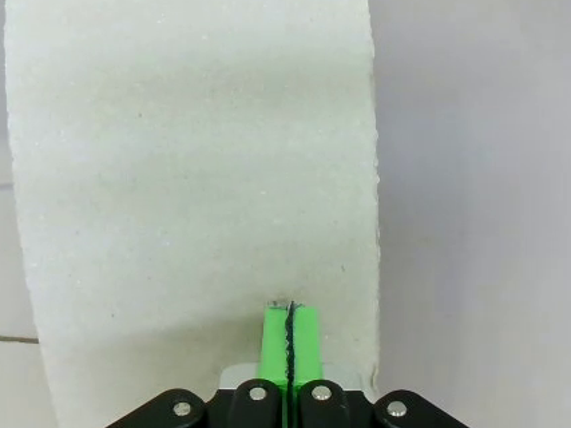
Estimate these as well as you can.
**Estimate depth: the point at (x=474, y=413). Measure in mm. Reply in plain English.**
The distance from the camera to the point at (x=474, y=413) comes out to 270 mm.

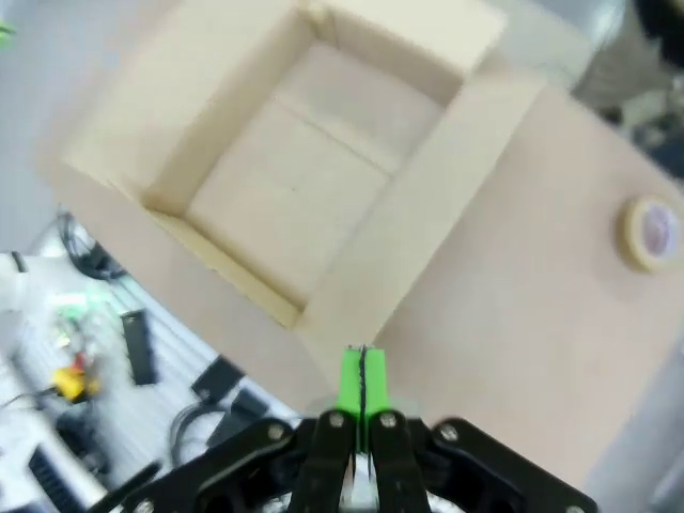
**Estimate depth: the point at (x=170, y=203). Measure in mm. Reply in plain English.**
The distance from the camera to the point at (x=170, y=203) comes out to 493 mm.

